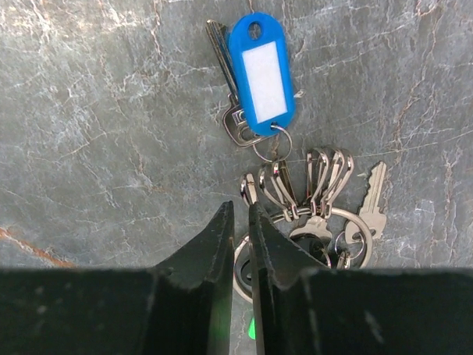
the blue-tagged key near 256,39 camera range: 5 inches.
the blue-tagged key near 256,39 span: 2 inches.
